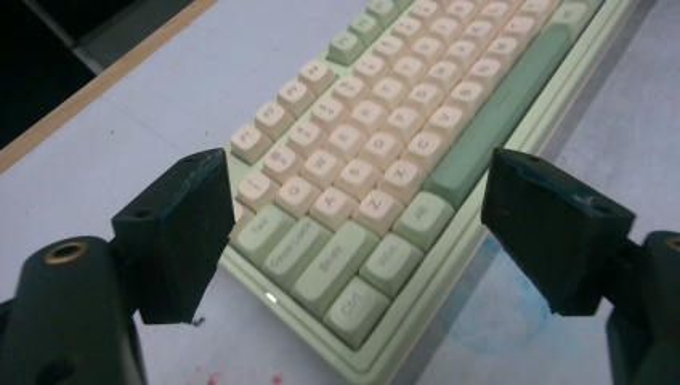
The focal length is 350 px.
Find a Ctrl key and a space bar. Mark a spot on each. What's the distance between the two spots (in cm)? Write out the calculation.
Ctrl key: pixel (358, 308), depth: about 12.9 cm
Space bar: pixel (461, 167), depth: about 15.1 cm
Offset in the image plane: about 7.1 cm
Depth offset = 15.1 - 12.9 = 2.2 cm
Straight-line distance = sqrt(offset in the image plane^2 + depth offset^2) = sqrt(7.1^2 + 2.2^2) = 7.4 cm
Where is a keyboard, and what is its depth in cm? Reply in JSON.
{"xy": [446, 79], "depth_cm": 18.1}
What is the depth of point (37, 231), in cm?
25.4
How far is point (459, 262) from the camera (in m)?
0.143
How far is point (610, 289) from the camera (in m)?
0.071
